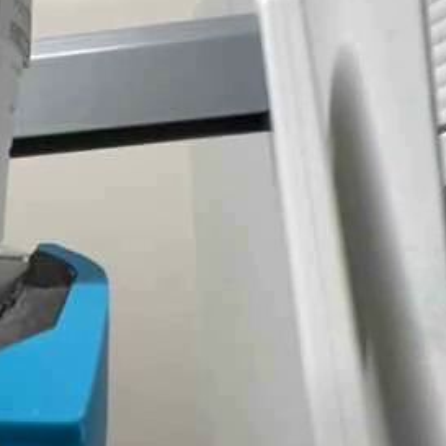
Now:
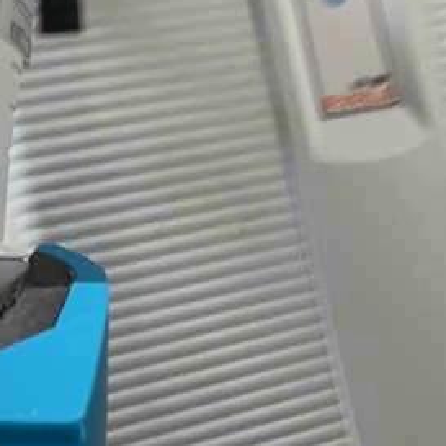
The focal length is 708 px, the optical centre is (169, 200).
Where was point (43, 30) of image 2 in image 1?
out of view
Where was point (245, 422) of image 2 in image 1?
out of view
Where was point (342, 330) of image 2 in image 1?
out of view
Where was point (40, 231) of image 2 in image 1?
out of view
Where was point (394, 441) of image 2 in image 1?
out of view
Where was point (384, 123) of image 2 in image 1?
out of view
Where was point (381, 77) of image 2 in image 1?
out of view
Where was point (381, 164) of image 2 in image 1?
out of view
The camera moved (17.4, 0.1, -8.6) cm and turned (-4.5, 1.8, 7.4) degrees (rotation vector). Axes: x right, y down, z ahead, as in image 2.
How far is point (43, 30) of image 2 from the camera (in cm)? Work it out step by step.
Same point in image 1: out of view, so can't triangulate
Depth by eye ≈ 31.3 cm
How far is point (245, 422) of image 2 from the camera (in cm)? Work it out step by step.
Same point in image 1: out of view, so can't triangulate
Depth by eye ≈ 31.6 cm
